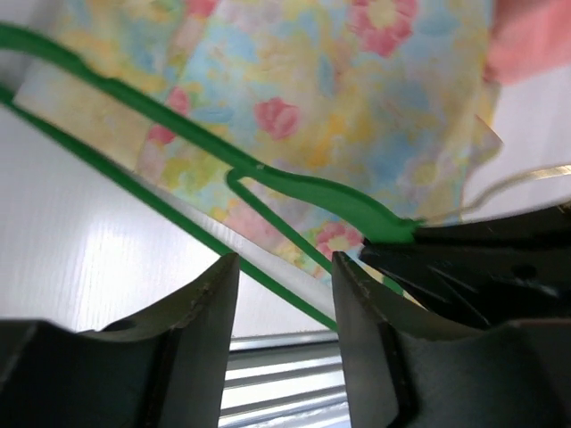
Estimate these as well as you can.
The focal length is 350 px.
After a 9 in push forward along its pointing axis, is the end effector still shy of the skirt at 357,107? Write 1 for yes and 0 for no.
0
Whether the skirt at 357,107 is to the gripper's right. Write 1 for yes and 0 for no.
1
